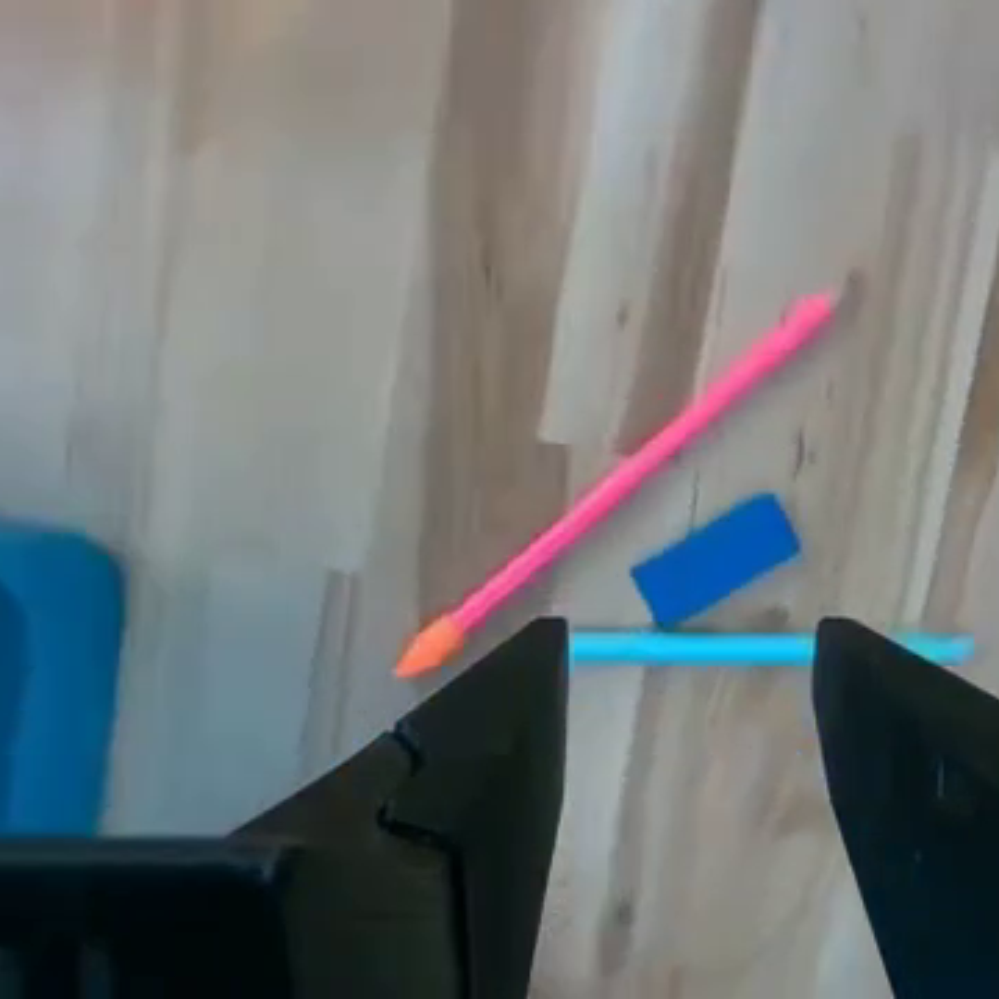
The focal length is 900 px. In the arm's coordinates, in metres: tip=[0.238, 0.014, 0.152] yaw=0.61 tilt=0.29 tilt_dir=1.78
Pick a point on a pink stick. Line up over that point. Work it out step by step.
Pink stick: at (620, 498)
Going straight down, the gripper lands at: (597, 524)
Offset right in the image ≈ 0.007 m
Offset up in the image ≈ 0.008 m
Image right, in the arm's axes = (cos(yaw), sin(yaw)) = (cos(0.61), sin(0.61)) = (0.820, 0.573)
Image up, in the arm's axes = (-sin(yaw), cos(yaw)) = (-0.573, 0.820)
Move = offset right × image right + offset up × image up = 0.007 × (0.820, 0.573) + 0.008 × (-0.573, 0.820) = (0.001, 0.011) m
New position = tip + move = (0.238, 0.014) + (0.001, 0.011) = (0.239, 0.025) m
Length of the move = √(0.001² + 0.011²) = 0.011 m
Lined up to begin with (within 0.02 m)? 0.011 < 0.02, so yes
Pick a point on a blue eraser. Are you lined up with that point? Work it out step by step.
Blue eraser: at (720, 559)
Going straight down, the gripper lands at: (597, 524)
Offset right in the image ≈ 0.039 m
Offset up in the image ≈ -0.011 m
Image right, in the arm's axes = (cos(yaw), sin(yaw)) = (cos(0.61), sin(0.61)) = (0.820, 0.573)
Image up, in the arm's axes = (-sin(yaw), cos(yaw)) = (-0.573, 0.820)
Move = offset right × image right + offset up × image up = 0.039 × (0.820, 0.573) + (-0.011) × (-0.573, 0.820) = (0.038, 0.013) m
New position = tip + move = (0.238, 0.014) + (0.038, 0.013) = (0.276, 0.027) m
Length of the move = √(0.038² + 0.013²) = 0.040 m
Lined up (within 0.02 m)? 0.040 ≥ 0.02, so no
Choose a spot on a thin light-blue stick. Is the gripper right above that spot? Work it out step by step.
Thin light-blue stick: at (764, 647)
Going straight down, the gripper lands at: (597, 524)
Offset right in the image ≈ 0.054 m
Offset up in the image ≈ -0.040 m
Image right, in the arm's axes = (cos(yaw), sin(yaw)) = (cos(0.61), sin(0.61)) = (0.820, 0.573)
Image up, in the arm's axes = (-sin(yaw), cos(yaw)) = (-0.573, 0.820)
Move = offset right × image right + offset up × image up = 0.054 × (0.820, 0.573) + (-0.040) × (-0.573, 0.820) = (0.067, -0.002) m
New position = tip + move = (0.238, 0.014) + (0.067, -0.002) = (0.305, 0.012) m
Length of the move = √(0.067² + (-0.002)²) = 0.067 m
Lined up (within 0.02 m)? 0.067 ≥ 0.02, so no
